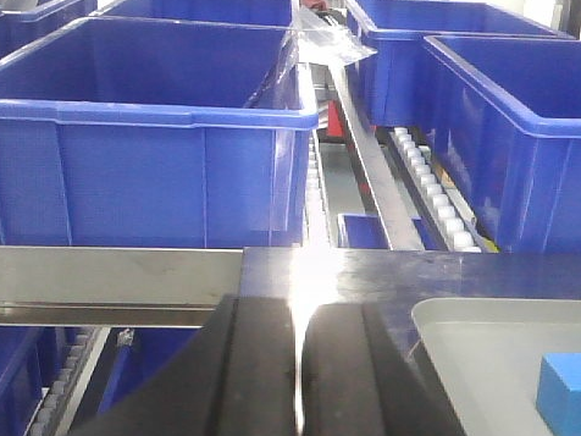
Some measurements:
Operator: Which is nearest the camera out of the surface at (142,149) and the surface at (267,387)?
Robot: The surface at (267,387).
Operator: Distance of the surface at (164,172) from the lens in metres?
Robot: 0.570 m.
Operator: How much more remote from the camera is the surface at (342,54) than the surface at (93,169) in metres?
Robot: 0.196 m.
Operator: What's the depth to the surface at (519,406) in metres?
Robot: 0.363 m.
Operator: I want to know how far the surface at (502,419) is from the camera. (Unit: metres)
Robot: 0.352 m.
Operator: Determine the distance from the surface at (342,54) to the surface at (164,172). (Unit: metres)
Robot: 0.314 m.
Operator: Using depth, how far is the surface at (93,169) from the surface at (267,387) in metres?
Robot: 0.515 m.
